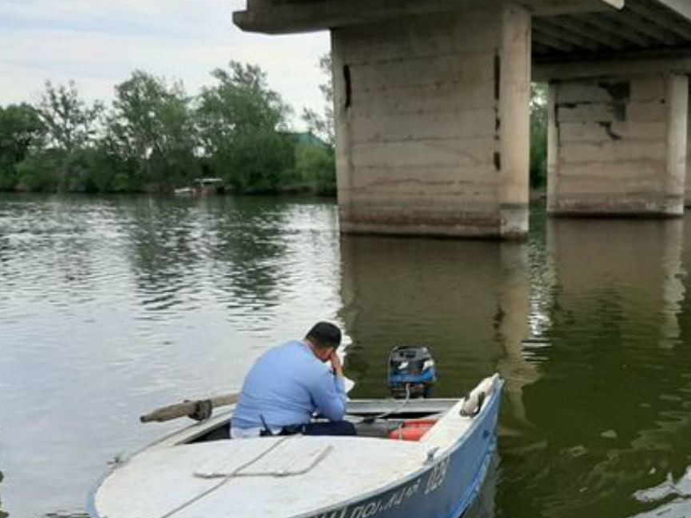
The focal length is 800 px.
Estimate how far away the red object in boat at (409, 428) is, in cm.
582.8
